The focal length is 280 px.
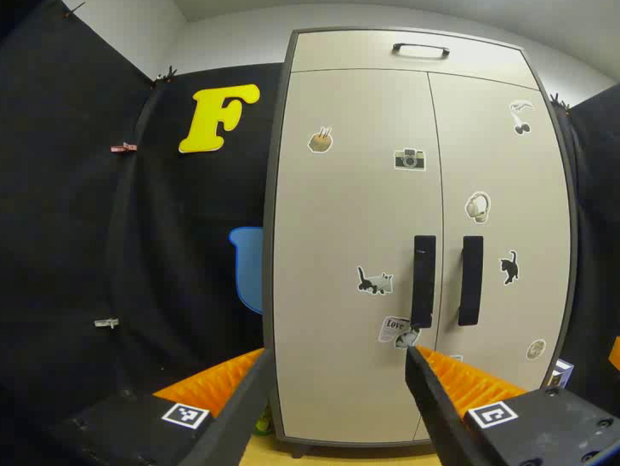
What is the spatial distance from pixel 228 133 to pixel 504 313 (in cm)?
94.1

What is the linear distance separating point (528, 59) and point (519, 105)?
21.4 cm

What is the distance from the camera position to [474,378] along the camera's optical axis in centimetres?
9.3

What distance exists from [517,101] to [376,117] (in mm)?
276

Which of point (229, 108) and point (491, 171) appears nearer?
point (491, 171)

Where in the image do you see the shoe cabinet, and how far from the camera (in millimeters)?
(422, 254), 333 millimeters

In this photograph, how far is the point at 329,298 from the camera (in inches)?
15.34

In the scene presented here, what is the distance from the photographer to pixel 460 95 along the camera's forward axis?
36.2cm

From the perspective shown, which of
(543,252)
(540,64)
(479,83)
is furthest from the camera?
(540,64)

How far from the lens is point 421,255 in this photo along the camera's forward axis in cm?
33.4

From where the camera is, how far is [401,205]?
1.231 ft

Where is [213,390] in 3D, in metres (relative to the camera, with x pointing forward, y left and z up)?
(0.099, 0.046, -0.080)

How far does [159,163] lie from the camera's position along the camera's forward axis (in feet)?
2.772

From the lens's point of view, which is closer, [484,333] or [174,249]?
[484,333]

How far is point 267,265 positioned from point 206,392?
312 mm

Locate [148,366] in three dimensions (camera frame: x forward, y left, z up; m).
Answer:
(0.801, 0.644, -0.586)

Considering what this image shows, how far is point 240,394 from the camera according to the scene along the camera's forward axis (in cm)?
9.7

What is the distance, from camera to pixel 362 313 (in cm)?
38.0
